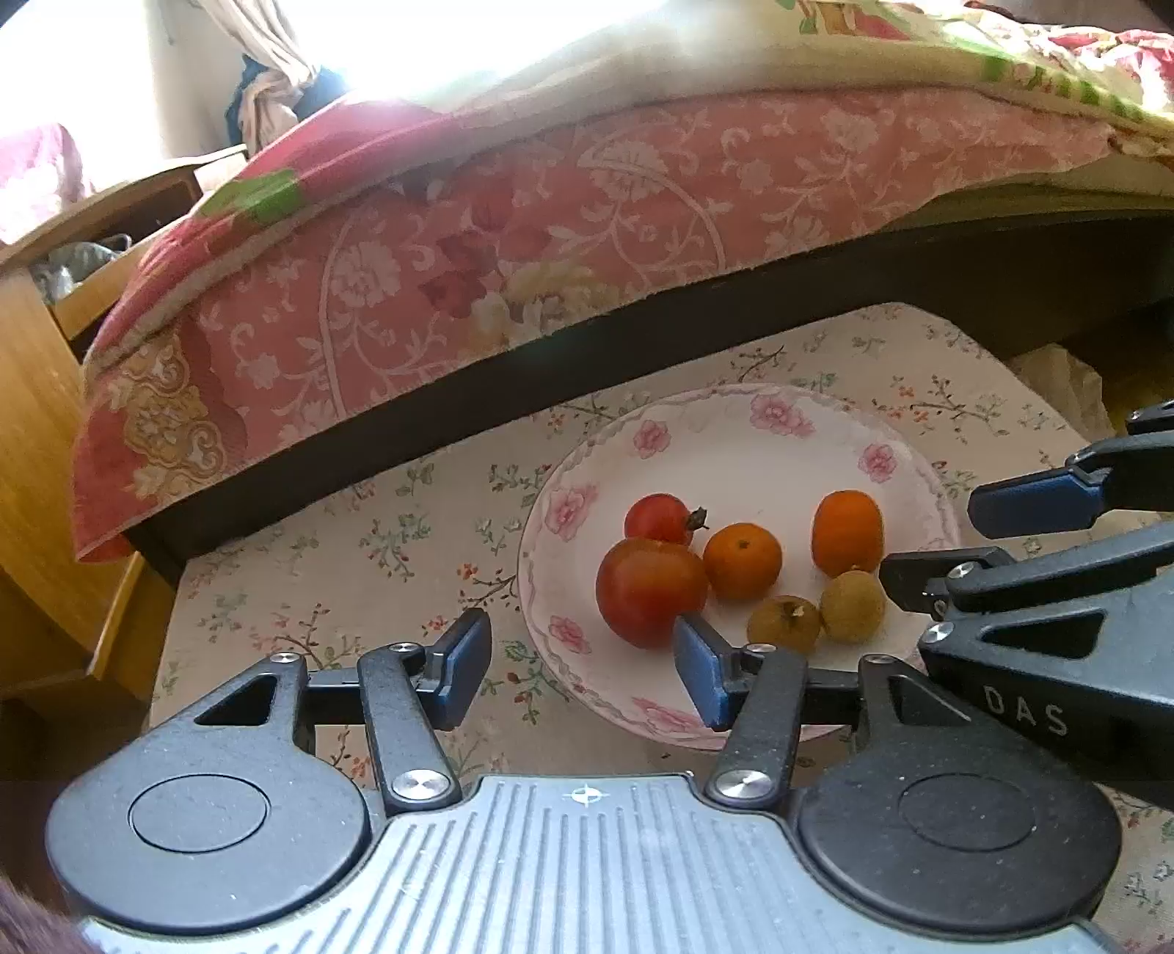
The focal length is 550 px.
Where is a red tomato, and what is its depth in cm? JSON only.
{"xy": [646, 581], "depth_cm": 19.6}
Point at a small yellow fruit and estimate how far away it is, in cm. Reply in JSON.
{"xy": [853, 597], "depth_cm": 17.7}
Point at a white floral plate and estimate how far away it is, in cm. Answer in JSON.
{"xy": [760, 455], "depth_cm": 26.3}
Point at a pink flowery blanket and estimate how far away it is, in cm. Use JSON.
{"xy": [368, 260], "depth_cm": 27.7}
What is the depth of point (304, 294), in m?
0.280
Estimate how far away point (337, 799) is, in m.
0.049
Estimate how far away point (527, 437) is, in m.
0.334
